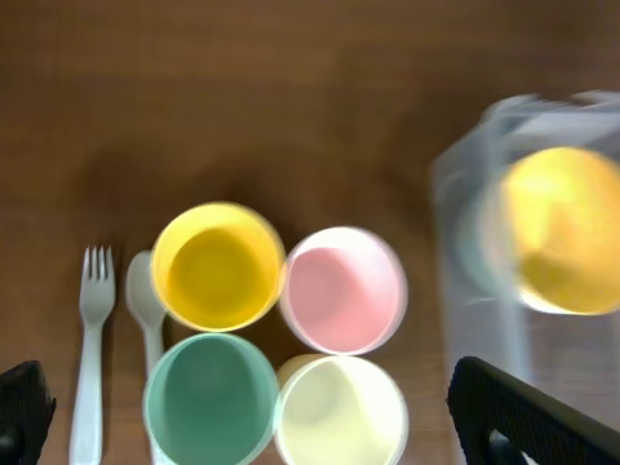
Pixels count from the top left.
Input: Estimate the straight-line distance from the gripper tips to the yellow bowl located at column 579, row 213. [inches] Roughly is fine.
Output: ~14 inches
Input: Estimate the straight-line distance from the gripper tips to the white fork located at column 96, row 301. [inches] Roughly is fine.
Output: ~10 inches
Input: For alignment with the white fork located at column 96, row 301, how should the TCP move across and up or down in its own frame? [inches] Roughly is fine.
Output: left by 5 inches, then down by 4 inches
